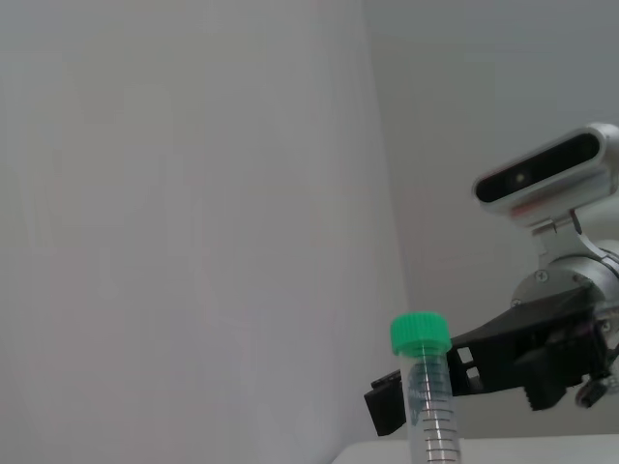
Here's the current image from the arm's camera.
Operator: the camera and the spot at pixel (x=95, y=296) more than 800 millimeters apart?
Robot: no
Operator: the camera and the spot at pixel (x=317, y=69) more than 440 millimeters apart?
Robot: yes
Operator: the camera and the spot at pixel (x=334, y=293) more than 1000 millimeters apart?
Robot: no
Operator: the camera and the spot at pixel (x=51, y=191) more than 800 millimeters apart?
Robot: no
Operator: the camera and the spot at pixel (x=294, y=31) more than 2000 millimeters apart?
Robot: no
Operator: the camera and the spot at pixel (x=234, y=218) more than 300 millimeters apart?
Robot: yes
